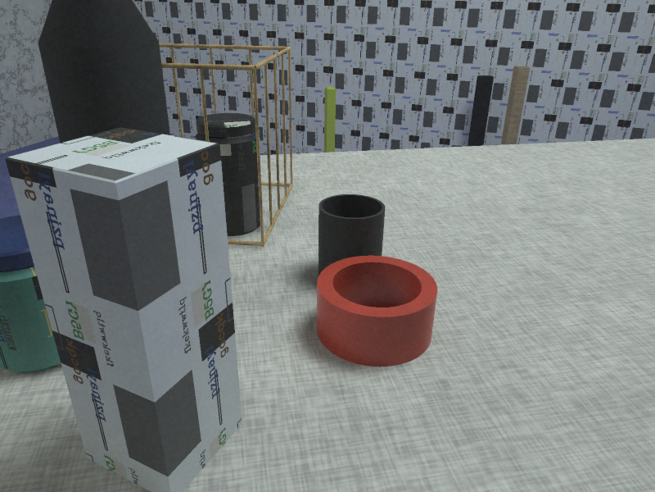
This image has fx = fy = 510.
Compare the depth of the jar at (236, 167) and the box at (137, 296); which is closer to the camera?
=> the box
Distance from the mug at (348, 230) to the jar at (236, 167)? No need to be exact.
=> ~175 mm
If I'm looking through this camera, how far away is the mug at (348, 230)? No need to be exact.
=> ~490 mm
